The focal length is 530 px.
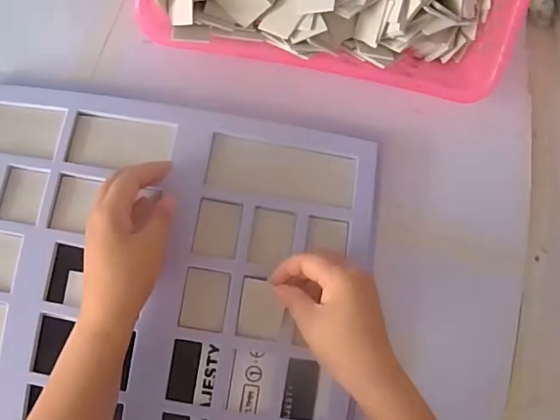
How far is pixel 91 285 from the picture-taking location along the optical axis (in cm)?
38.3

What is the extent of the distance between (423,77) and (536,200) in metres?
0.214

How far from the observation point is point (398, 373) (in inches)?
15.14

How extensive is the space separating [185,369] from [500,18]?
0.478 meters

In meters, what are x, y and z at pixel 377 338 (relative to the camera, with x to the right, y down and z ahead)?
(0.074, 0.096, 0.390)

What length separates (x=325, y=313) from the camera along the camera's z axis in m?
0.396

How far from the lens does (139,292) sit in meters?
0.392

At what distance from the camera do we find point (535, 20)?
65.4 cm

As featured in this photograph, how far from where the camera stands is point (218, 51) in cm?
50.8

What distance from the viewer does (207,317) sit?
17.88 inches

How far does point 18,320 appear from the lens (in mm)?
427

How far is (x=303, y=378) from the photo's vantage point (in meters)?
0.453

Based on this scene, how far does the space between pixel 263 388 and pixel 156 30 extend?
1.174ft

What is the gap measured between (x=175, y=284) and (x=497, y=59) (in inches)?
15.92

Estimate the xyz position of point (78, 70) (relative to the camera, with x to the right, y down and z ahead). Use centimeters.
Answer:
(-21.7, -15.5, 54.1)

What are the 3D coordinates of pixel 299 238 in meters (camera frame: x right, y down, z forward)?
(0.017, 0.026, 0.484)
